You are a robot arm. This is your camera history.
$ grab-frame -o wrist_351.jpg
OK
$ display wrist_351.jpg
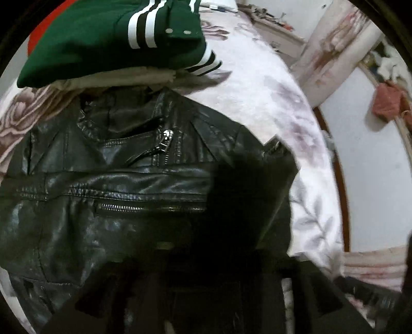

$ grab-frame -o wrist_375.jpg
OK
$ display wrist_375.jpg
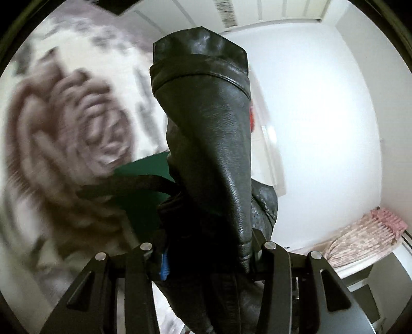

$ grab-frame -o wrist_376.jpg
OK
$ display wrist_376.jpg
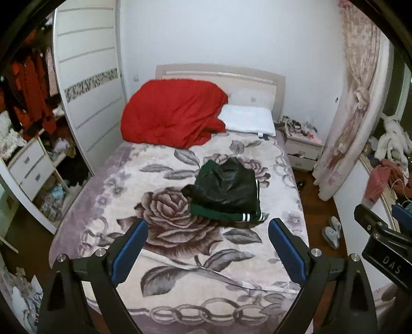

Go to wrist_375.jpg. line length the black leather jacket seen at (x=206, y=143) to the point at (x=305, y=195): 145.2 centimetres
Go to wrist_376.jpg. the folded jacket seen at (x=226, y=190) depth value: 57.8 centimetres
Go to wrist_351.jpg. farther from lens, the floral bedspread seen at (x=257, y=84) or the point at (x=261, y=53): The point at (x=261, y=53)
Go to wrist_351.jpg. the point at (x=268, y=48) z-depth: 36.6 centimetres
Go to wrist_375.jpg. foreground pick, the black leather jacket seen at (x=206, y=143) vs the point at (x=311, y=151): The black leather jacket seen at (x=206, y=143)
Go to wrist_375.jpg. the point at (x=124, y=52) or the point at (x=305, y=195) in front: The point at (x=124, y=52)
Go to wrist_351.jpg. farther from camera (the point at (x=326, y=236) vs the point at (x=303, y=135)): The point at (x=303, y=135)
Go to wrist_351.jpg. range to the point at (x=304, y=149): 24.4 centimetres
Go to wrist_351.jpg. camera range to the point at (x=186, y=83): 22.3 centimetres
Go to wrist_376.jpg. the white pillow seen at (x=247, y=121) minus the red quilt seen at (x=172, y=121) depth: 15.4 centimetres
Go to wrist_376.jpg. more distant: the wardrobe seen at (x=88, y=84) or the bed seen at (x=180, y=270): The wardrobe
